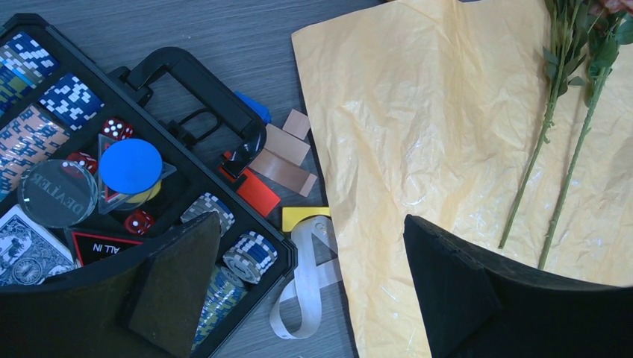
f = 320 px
point (385,218) distance to camera: 34.0 centimeters
point (553,177) camera range: 38.8 centimeters
dist point (553,177) to point (555,236): 7.1 centimeters
dist point (385,218) to point (572,153): 25.9 centimeters
range delta point (493,174) minus point (87,191): 10.7 centimeters
